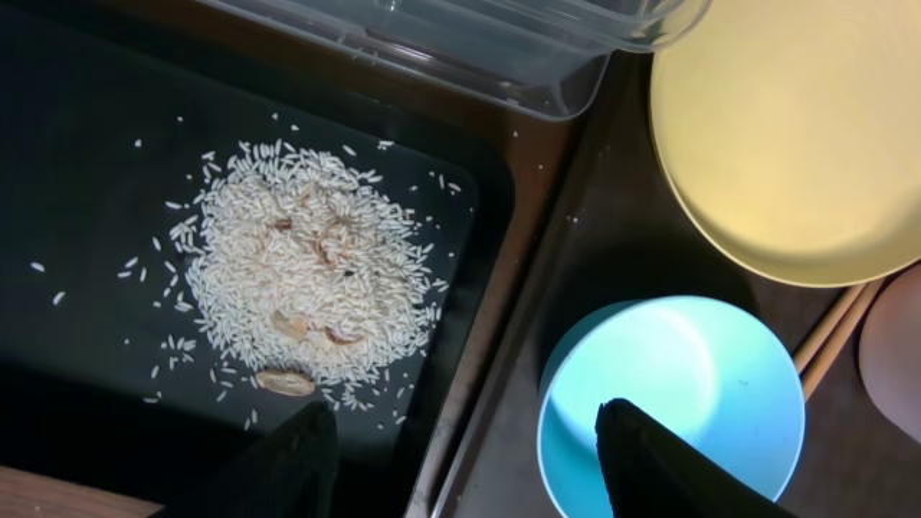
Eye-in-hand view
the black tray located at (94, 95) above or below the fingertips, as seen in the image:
above
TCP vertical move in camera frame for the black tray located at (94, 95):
up
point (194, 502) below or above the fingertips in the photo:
below
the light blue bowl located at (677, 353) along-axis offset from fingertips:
0.125 m
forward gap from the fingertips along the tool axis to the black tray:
0.148 m
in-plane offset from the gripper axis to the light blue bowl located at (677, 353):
right: 0.111 m, down: 0.078 m
